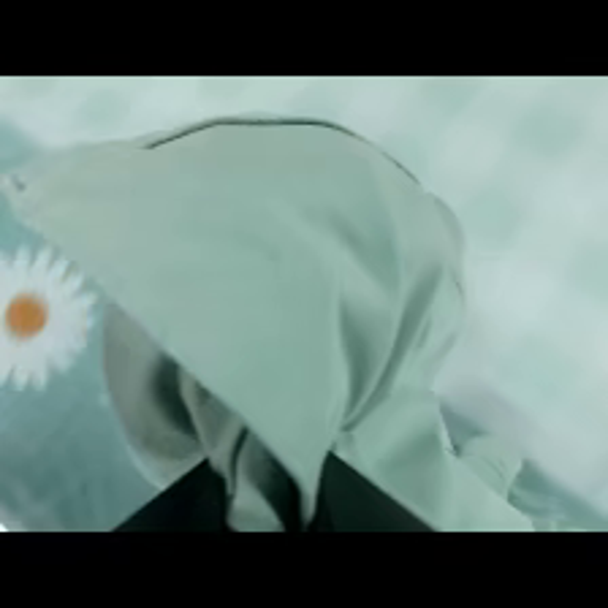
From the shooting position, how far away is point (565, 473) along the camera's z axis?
383mm

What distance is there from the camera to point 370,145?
46.4 cm

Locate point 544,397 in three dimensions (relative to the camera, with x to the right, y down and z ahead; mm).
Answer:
(178, 37, 396)

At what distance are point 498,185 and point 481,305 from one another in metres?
0.088

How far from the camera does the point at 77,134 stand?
53.9 centimetres

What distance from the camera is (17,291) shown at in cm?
52.0

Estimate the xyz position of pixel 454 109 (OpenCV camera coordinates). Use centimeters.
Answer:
(14.1, -16.9, 46.0)

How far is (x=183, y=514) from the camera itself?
0.452ft

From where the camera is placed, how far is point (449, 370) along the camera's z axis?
1.357 feet

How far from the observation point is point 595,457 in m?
0.381

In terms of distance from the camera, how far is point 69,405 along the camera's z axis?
49.0 centimetres

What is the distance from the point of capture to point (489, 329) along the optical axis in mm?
414

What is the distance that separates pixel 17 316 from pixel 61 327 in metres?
0.042

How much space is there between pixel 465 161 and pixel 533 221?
2.57 inches

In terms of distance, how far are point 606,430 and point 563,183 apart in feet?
0.551

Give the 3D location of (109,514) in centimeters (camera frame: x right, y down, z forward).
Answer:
(-11.5, 13.2, 46.7)

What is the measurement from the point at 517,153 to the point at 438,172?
5.4cm

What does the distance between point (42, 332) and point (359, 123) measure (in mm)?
301
